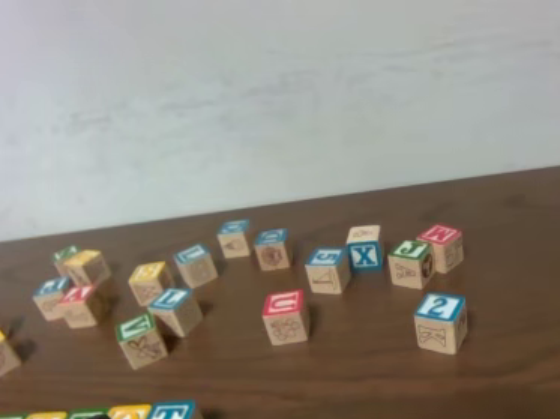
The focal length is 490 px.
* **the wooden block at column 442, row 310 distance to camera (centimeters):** 34
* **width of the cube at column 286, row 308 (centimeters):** 3
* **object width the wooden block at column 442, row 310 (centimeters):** 4
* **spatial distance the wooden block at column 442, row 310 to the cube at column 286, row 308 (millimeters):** 121
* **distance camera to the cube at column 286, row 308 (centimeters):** 38
